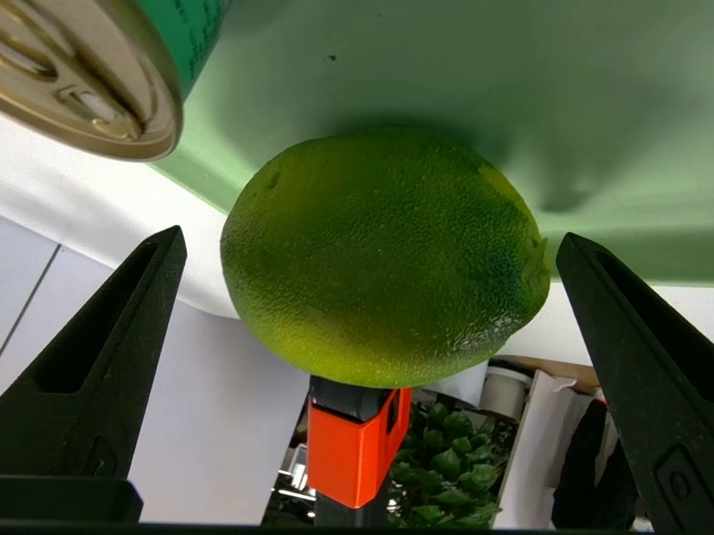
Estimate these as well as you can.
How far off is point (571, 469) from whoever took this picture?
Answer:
326.7 centimeters
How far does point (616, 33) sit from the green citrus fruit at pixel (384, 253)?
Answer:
5.2 centimeters
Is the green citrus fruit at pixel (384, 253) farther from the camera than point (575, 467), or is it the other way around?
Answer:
Point (575, 467)
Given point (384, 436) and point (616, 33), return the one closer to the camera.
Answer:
Point (616, 33)
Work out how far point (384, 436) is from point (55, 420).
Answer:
42.8 centimeters
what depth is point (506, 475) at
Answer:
333.5 centimeters
